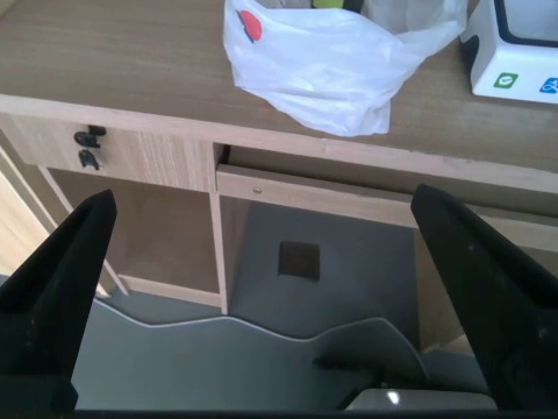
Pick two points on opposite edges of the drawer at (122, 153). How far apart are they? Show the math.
Physical span ≈ 29.0 cm
Endpoints: (7, 136), (213, 168)
Span in pixels = √((213 − 7)² + (168 − 136)²) = 208 px
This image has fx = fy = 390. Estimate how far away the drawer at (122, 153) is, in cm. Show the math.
Depth = focal length × physical span / span in pixels = 390 × 29.0 / 208 = 54.4 cm
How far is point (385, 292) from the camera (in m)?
1.053
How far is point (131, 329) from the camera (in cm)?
101.3
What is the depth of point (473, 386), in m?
0.907
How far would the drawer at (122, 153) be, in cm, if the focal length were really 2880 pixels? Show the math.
Depth = focal length × physical span / span in pixels = 2880 × 29.0 / 208 = 401.5 cm
